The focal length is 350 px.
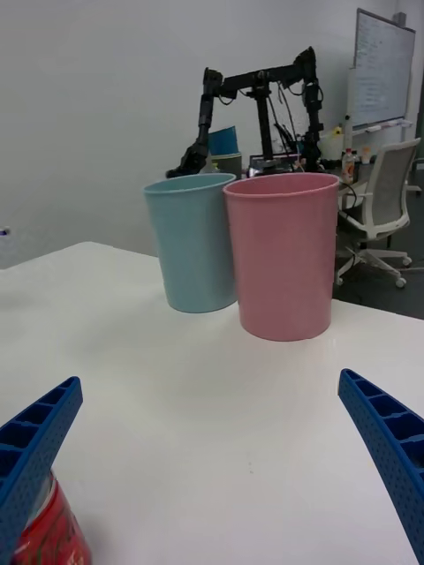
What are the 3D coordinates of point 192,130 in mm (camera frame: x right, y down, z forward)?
(-99, -937, 2084)

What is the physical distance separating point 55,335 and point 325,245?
475 millimetres

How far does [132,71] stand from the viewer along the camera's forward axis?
5.642ft

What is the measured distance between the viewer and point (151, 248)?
2.044 meters

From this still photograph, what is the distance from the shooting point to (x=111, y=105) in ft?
5.505

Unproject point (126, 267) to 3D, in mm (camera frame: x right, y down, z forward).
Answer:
(-206, -44, 878)

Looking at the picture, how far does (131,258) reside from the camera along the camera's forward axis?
946mm

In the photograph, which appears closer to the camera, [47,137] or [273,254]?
[273,254]

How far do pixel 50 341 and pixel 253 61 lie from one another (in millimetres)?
2479

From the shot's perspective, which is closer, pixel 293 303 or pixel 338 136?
pixel 293 303

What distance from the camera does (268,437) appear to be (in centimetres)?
36.8

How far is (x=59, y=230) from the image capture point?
1621mm

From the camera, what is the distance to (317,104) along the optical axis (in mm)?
1036

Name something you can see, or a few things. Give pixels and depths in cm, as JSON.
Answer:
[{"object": "can", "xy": [48, 535], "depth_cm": 22.2}]

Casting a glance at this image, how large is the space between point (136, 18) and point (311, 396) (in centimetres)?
197.8

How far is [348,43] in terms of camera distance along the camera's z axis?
3.296 m

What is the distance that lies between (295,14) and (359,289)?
2.132 meters

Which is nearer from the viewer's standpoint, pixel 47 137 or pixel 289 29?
pixel 47 137
